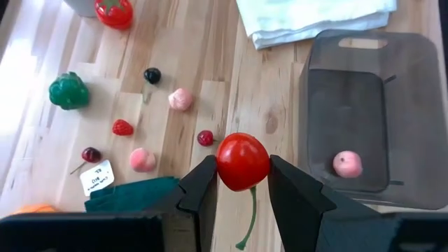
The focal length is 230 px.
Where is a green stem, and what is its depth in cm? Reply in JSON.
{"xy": [243, 241], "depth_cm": 29.4}
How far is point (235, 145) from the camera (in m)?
0.101
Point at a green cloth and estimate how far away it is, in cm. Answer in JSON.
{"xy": [131, 197], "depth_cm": 30.4}
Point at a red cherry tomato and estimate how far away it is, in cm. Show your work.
Pixel: (241, 156)
Endpoints: (225, 138), (256, 183)
Size in pixels = √((256 − 225)² + (183 − 138)²) = 55 px
Physical size ≈ 2.5 cm
Depth = focal length × physical size ÷ size in pixels = 230 × 2.5 ÷ 55 = 10.5 cm
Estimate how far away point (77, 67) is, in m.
0.367
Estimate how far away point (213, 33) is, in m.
0.372
